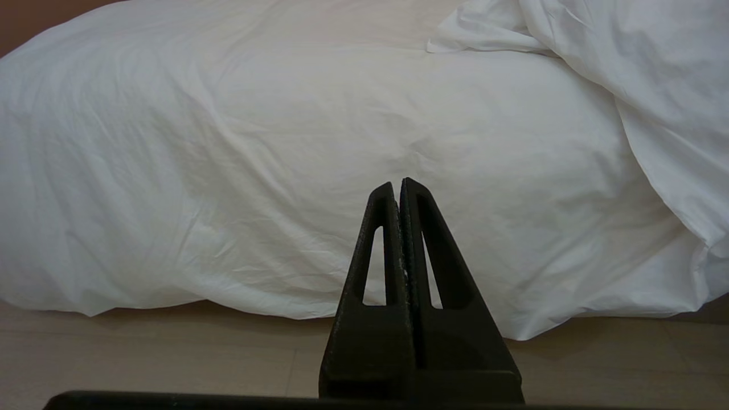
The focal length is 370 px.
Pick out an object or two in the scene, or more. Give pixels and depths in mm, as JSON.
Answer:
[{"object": "floor", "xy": [142, 353], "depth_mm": 796}]

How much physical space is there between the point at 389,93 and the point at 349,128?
0.256 feet

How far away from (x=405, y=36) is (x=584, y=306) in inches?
20.10

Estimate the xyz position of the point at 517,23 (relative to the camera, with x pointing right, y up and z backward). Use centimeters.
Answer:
(23.1, 27.9, -55.5)

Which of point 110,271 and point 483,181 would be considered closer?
point 483,181

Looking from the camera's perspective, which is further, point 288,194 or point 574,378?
point 574,378

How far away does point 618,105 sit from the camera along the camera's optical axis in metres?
0.488

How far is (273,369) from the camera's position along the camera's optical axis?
2.498ft

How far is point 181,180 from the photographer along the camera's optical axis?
0.569 metres

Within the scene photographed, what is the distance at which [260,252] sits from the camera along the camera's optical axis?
60.7cm

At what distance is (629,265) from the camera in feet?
1.822

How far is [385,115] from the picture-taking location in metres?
0.526

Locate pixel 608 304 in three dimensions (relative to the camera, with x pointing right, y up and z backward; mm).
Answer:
(331, -131, -498)

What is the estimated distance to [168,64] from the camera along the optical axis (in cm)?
55.4

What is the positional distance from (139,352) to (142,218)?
384mm

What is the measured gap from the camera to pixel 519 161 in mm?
512

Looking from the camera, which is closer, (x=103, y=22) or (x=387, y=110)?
(x=387, y=110)

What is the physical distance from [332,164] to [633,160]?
0.414m
